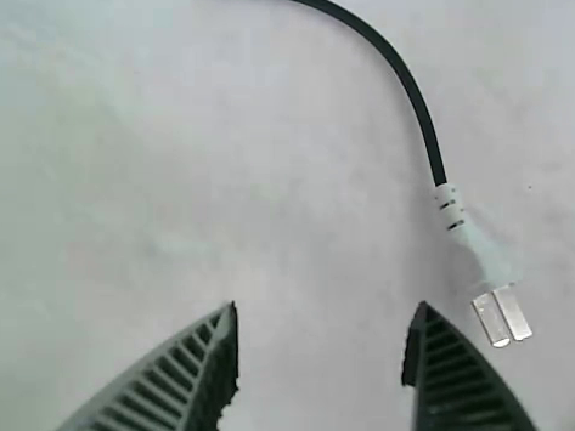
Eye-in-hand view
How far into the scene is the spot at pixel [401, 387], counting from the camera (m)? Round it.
Approximately 0.18 meters
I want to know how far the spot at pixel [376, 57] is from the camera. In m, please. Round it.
Approximately 0.19 meters
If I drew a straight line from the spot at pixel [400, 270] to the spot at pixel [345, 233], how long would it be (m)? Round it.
Approximately 0.02 meters
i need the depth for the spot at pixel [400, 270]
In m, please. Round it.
Approximately 0.18 meters
